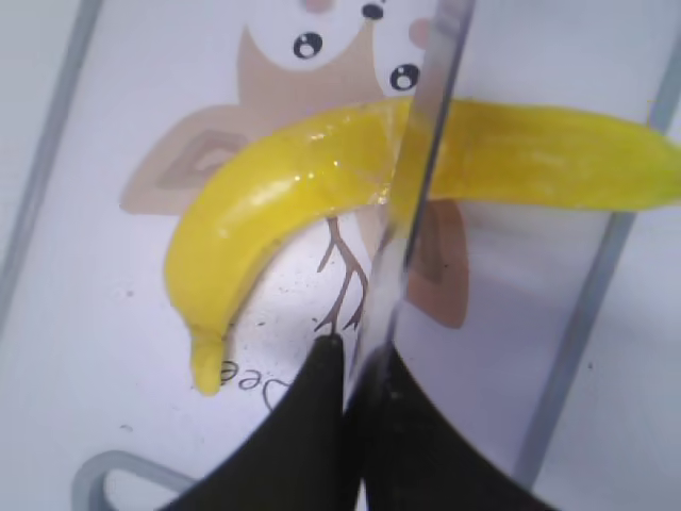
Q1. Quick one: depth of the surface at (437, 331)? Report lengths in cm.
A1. 19.8 cm

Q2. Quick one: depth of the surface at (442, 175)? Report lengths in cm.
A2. 16.6 cm

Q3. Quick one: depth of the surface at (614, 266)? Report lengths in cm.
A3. 19.5 cm

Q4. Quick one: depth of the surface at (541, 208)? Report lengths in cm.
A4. 19.4 cm

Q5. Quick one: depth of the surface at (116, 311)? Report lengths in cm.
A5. 20.9 cm

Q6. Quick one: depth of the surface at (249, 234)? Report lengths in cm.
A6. 17.3 cm

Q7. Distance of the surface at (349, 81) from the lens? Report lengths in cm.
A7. 19.9 cm

